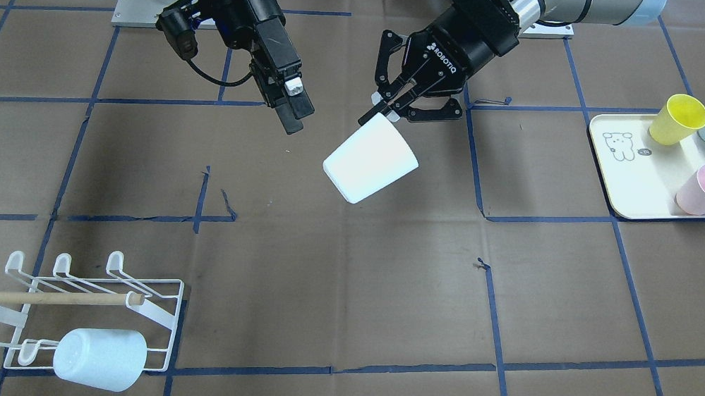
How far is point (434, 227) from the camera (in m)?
0.856
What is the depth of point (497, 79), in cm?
102.8
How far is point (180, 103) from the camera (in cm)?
95.4
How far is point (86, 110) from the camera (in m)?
0.941
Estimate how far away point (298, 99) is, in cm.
51.0
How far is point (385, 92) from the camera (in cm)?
53.1
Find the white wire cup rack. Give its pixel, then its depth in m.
(53, 308), 0.754 m
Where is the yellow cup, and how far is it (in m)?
(681, 116), 0.937 m
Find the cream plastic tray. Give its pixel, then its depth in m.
(642, 177), 0.920 m
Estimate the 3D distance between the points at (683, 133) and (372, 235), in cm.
60.6
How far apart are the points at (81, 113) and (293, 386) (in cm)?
64.7
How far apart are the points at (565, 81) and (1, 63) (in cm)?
115.1
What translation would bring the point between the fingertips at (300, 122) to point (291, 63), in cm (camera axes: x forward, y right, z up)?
-6.7, 0.2, 5.7
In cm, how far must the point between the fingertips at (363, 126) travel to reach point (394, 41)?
9.9
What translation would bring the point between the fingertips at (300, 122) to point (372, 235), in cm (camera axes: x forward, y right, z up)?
27.4, 7.6, -17.9
